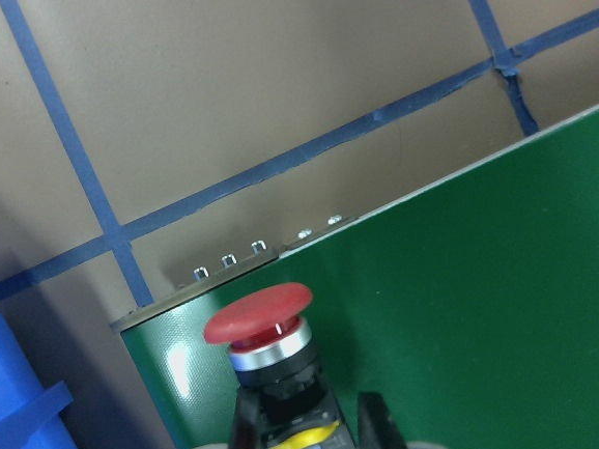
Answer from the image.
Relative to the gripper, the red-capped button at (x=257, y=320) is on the left.
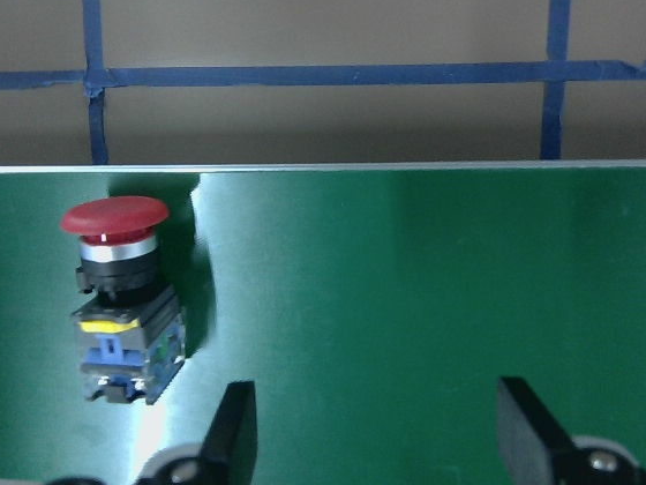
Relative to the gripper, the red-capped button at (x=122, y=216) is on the left.
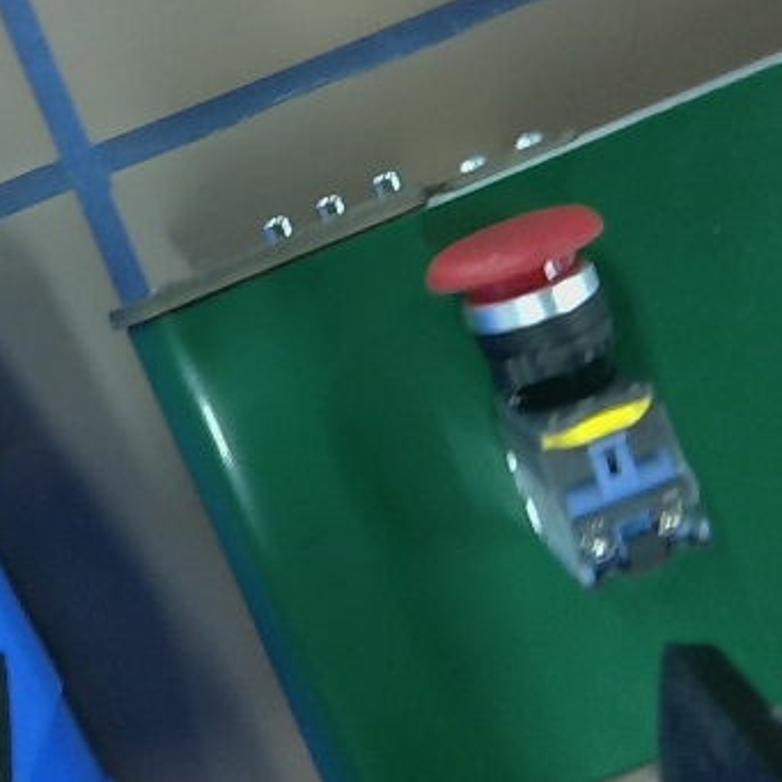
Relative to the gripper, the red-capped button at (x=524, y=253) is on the right.
